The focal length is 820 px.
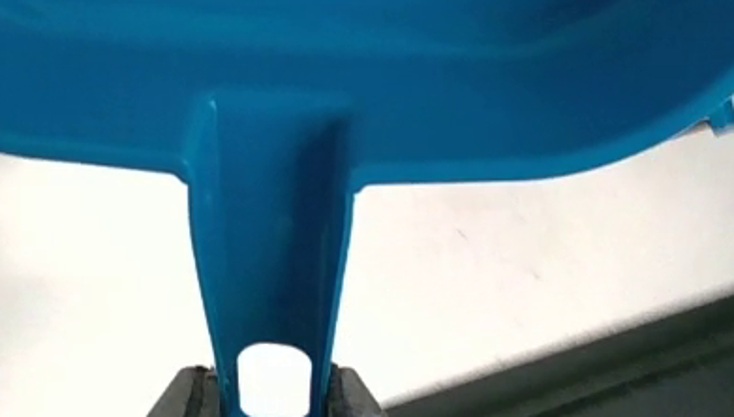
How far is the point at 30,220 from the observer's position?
0.296 meters

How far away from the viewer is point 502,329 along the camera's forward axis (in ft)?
1.338

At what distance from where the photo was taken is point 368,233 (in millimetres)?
369

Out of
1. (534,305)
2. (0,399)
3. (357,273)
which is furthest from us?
(534,305)

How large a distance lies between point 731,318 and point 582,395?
11.7 cm

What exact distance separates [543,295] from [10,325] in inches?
10.11

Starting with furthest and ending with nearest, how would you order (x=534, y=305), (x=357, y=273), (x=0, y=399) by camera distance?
(x=534, y=305), (x=357, y=273), (x=0, y=399)

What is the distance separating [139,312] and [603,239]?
0.247 metres

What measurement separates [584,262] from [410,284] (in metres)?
0.107

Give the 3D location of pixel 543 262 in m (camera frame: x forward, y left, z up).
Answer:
(0.419, -0.090, -0.028)

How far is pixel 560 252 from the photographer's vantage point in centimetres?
42.4

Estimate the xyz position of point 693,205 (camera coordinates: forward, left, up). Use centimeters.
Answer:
(47.0, -18.2, 0.0)

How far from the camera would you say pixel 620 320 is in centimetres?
44.8

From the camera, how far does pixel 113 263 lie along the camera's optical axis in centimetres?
31.2

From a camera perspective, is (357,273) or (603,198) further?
(603,198)

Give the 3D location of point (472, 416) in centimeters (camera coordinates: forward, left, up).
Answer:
(40.8, -5.5, -10.5)

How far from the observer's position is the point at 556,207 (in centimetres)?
42.1

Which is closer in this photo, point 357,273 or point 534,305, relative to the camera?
point 357,273

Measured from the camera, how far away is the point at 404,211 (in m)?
0.377

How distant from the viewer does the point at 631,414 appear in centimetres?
46.0

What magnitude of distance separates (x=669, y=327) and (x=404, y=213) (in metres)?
0.190

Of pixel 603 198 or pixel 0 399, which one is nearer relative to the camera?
pixel 0 399

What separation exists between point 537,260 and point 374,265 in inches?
3.72
